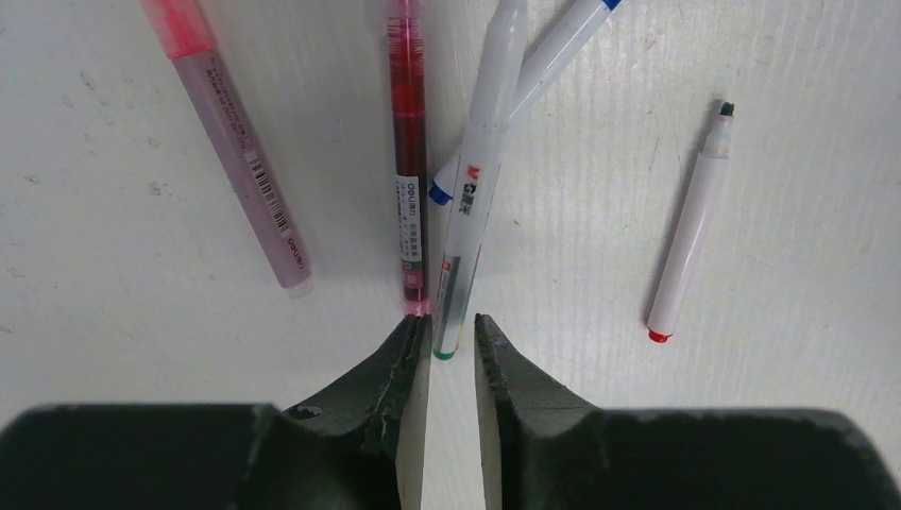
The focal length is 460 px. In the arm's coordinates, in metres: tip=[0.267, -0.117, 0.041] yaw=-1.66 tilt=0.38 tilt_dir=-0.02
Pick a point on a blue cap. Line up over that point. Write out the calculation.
Blue cap: pixel (439, 197)
Going straight down, the gripper lands at: (451, 316)
Error right in the image ~ -0.004 m
Error up in the image ~ 0.035 m
Image right, in the arm's axes = (cos(yaw), sin(yaw)) = (cos(-1.66), sin(-1.66)) = (-0.089, -0.996)
Image up, in the arm's axes = (-sin(yaw), cos(yaw)) = (0.996, -0.089)
Move = error right * image right + error up * image up = -0.004 * (-0.089, -0.996) + 0.035 * (0.996, -0.089) = (0.035, 0.001) m
Goal = tip + move = (0.267, -0.117) + (0.035, 0.001) = (0.302, -0.116) m
Length of the move = sqrt(0.035**2 + 0.001**2) = 0.035 m
Lined up before moving (within 0.02 m)? 0.035 >= 0.02, so no
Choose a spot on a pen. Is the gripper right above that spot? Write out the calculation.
Pen: pixel (196, 52)
Going straight down, the gripper lands at: (451, 316)
Error right in the image ~ -0.070 m
Error up in the image ~ 0.077 m
Image right, in the arm's axes = (cos(yaw), sin(yaw)) = (cos(-1.66), sin(-1.66)) = (-0.089, -0.996)
Image up, in the arm's axes = (-sin(yaw), cos(yaw)) = (0.996, -0.089)
Move = error right * image right + error up * image up = -0.070 * (-0.089, -0.996) + 0.077 * (0.996, -0.089) = (0.083, 0.063) m
Goal = tip + move = (0.267, -0.117) + (0.083, 0.063) = (0.350, -0.054) m
Length of the move = sqrt(0.083**2 + 0.063**2) = 0.104 m
Lined up (within 0.02 m)? 0.104 >= 0.02, so no
